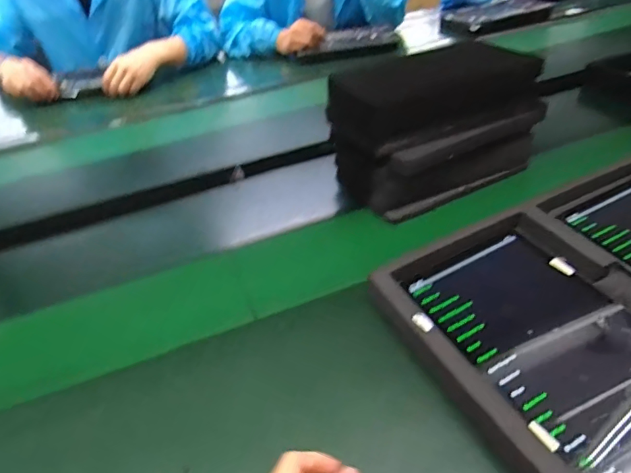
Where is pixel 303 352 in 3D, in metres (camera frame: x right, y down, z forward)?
(-0.012, 0.115, 0.457)

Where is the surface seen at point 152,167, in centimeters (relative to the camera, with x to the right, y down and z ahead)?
(-31.6, -13.3, 89.5)

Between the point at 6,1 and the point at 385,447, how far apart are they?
1.328 metres

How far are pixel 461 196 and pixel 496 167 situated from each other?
0.216ft

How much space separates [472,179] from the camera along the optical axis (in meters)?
0.639

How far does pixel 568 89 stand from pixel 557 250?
1.832ft

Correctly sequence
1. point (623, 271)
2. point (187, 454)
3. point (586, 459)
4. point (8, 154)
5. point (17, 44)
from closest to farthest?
point (586, 459) → point (187, 454) → point (623, 271) → point (8, 154) → point (17, 44)

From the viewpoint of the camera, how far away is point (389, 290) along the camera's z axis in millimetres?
459

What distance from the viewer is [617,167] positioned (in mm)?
583

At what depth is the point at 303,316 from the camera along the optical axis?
47.2cm

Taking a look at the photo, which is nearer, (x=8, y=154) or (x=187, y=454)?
(x=187, y=454)

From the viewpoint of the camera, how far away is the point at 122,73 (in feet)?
3.468

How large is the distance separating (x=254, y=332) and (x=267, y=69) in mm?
893

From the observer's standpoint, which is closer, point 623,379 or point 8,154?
point 623,379

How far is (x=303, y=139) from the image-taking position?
0.932 meters

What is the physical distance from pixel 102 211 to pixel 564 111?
870 mm

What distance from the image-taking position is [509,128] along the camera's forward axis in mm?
604

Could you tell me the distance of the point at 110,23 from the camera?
120.2cm

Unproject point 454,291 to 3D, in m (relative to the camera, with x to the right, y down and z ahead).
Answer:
(0.143, 0.057, 0.477)

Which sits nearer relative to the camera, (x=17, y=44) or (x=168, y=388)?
(x=168, y=388)

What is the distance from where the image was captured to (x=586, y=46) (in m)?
0.977

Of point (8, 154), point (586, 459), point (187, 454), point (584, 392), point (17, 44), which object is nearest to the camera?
point (586, 459)

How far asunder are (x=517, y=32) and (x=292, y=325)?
106.2 cm
